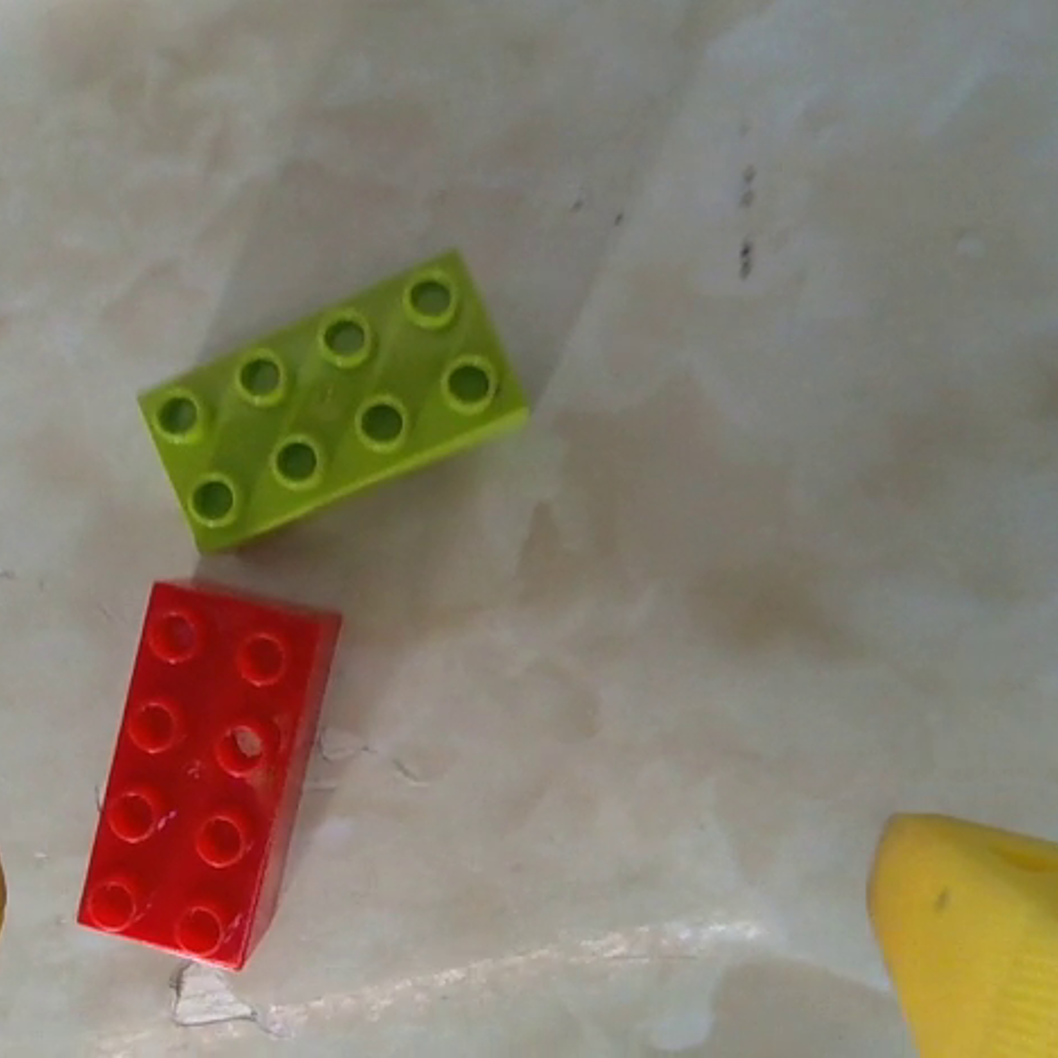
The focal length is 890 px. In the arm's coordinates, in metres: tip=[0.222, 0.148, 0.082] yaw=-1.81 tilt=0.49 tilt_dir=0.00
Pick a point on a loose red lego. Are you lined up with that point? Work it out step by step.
Loose red lego: at (209, 772)
Where the gripper would land: (483, 718)
Offset right in the image ≈ -0.047 m
Offset up in the image ≈ -0.006 m
Image right, in the arm's axes = (cos(yaw), sin(yaw)) = (cos(-1.81), sin(-1.81)) = (-0.237, -0.972)
Image up, in the arm's axes = (-sin(yaw), cos(yaw)) = (0.972, -0.237)
Move = offset right × image right + offset up × image up = -0.047 × (-0.237, -0.972) + (-0.006) × (0.972, -0.237) = (0.005, 0.047) m
Target = tip + move = (0.222, 0.148) + (0.005, 0.047) = (0.227, 0.195) m
Distance to move = √(0.005² + 0.047²) = 0.047 m
Lined up (within 0.02 m)? 0.047 ≥ 0.02, so no
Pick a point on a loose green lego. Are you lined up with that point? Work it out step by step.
Loose green lego: at (335, 396)
Where the gripper would land: (483, 718)
Offset right in the image ≈ -0.024 m
Offset up in the image ≈ 0.059 m
Image right, in the arm's axes = (cos(yaw), sin(yaw)) = (cos(-1.81), sin(-1.81)) = (-0.237, -0.972)
Image up, in the arm's axes = (-sin(yaw), cos(yaw)) = (0.972, -0.237)
Move = offset right × image right + offset up × image up = -0.024 × (-0.237, -0.972) + 0.059 × (0.972, -0.237) = (0.063, 0.009) m
Target = tip + move = (0.222, 0.148) + (0.063, 0.009) = (0.285, 0.157) m
Distance to move = √(0.063² + 0.009²) = 0.064 m
Lined up (within 0.02 m)? 0.064 ≥ 0.02, so no
